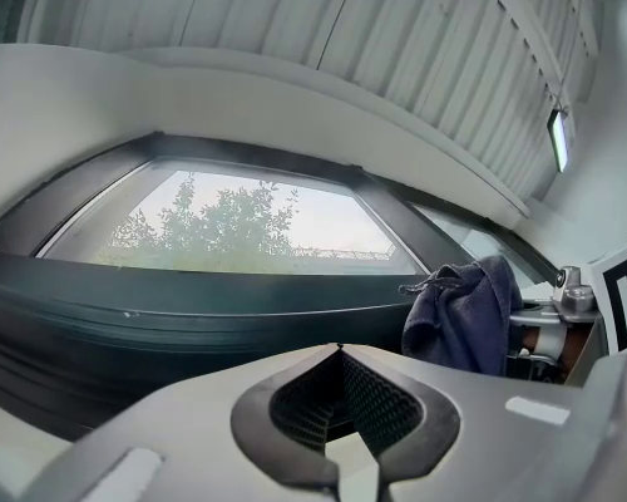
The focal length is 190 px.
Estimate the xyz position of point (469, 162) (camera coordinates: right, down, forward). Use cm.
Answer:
(115.3, -68.6, 107.5)

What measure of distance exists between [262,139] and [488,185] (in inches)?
69.11

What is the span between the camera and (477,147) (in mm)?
1185

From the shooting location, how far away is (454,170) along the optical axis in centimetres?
104.0

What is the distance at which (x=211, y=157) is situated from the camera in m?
0.722

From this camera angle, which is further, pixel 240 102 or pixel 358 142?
pixel 358 142

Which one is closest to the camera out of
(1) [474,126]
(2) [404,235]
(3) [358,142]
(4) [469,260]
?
(4) [469,260]

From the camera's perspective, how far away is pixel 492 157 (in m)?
1.268

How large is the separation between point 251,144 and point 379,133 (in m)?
0.615

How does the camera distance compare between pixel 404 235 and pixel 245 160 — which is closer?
pixel 404 235

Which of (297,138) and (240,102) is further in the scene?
(297,138)

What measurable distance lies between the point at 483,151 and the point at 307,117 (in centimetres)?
166.7

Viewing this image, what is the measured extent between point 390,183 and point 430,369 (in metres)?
1.114

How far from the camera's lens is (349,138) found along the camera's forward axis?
827mm

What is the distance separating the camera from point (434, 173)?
1035 millimetres

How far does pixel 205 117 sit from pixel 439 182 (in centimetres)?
137.3

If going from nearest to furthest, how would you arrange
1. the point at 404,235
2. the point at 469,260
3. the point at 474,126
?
the point at 469,260, the point at 404,235, the point at 474,126

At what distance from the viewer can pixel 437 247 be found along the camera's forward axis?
0.424 meters

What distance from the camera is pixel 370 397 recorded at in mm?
74

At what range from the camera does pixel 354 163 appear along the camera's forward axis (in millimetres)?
912

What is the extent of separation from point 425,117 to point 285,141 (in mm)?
995

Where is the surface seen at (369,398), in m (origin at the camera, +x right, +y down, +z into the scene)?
(0.025, 0.071, 0.074)

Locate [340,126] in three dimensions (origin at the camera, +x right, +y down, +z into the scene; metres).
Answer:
(0.112, -0.580, 0.784)
